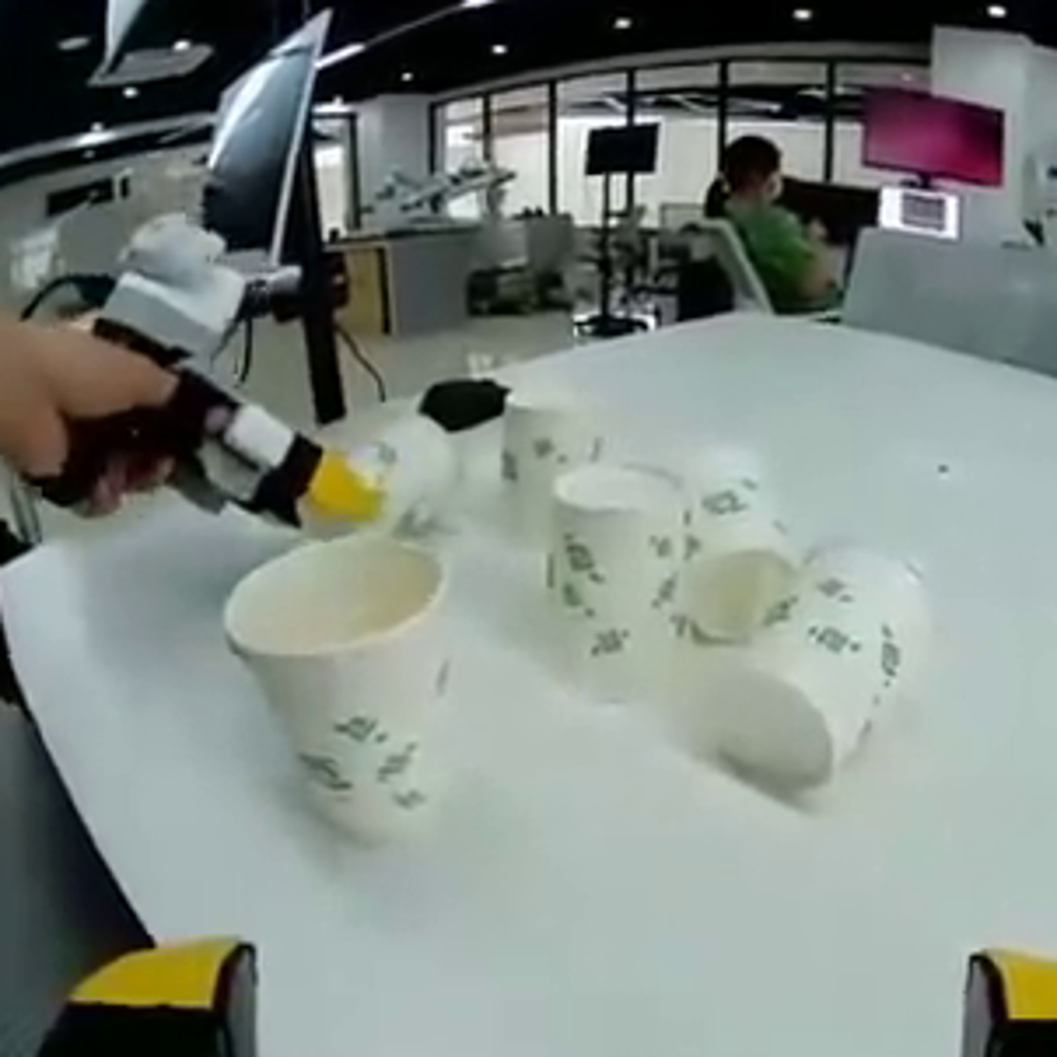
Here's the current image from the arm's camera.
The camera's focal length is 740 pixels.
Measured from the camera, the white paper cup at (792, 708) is 24.5 centimetres away.
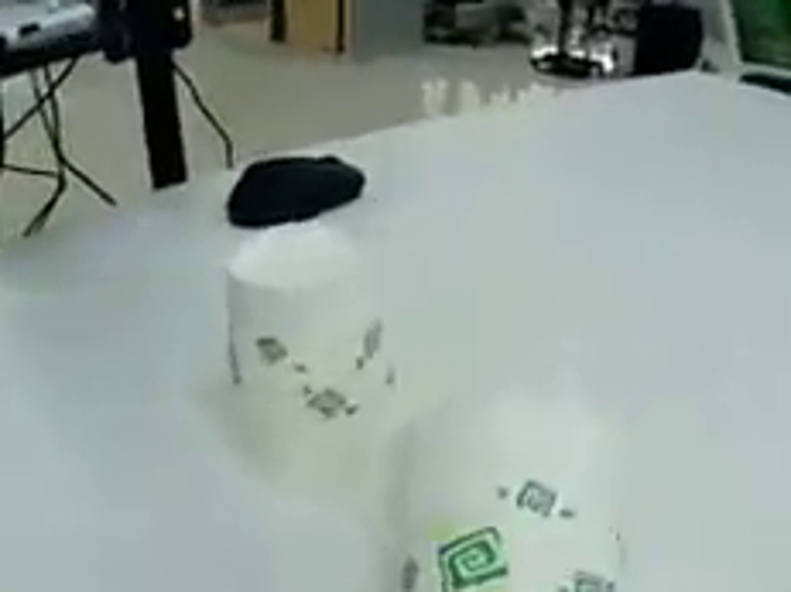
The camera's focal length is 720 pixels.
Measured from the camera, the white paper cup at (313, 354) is 23.7 centimetres away.
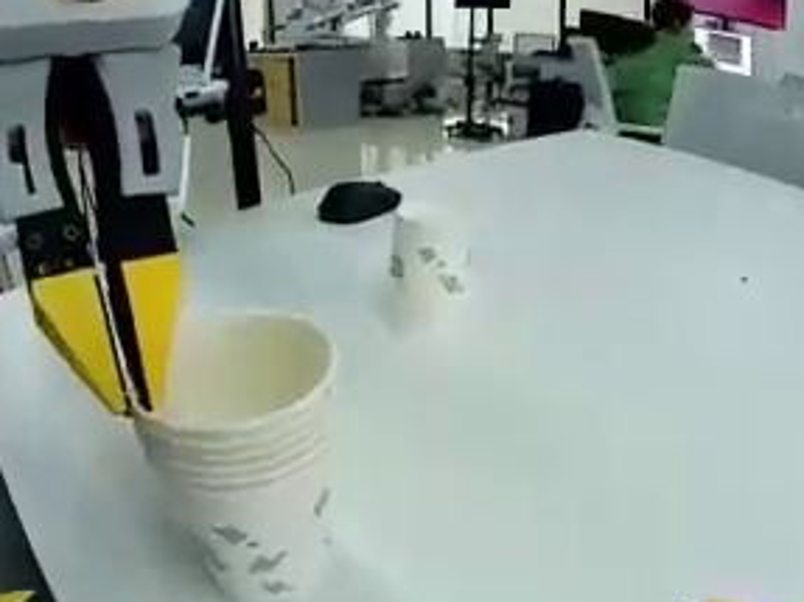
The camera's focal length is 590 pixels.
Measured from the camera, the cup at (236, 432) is 16.9 centimetres away.
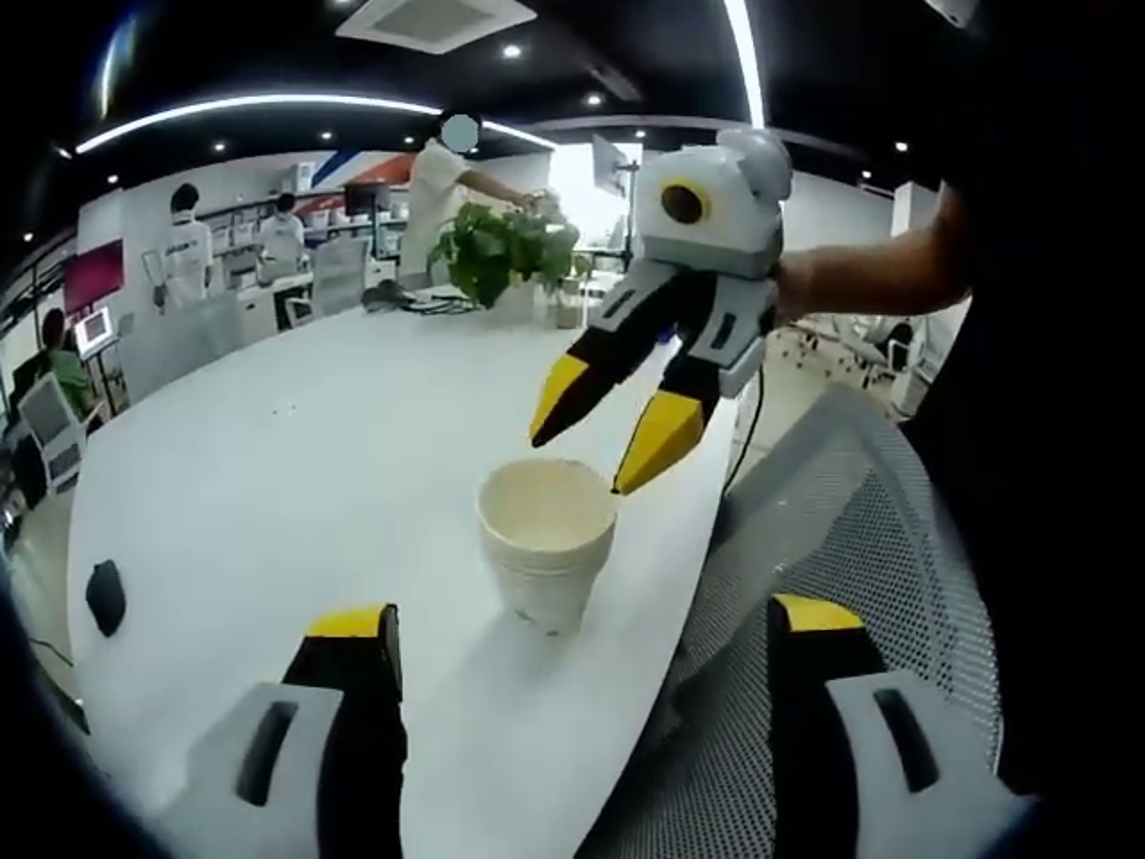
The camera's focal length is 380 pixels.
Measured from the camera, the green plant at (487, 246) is 73.0 centimetres away.
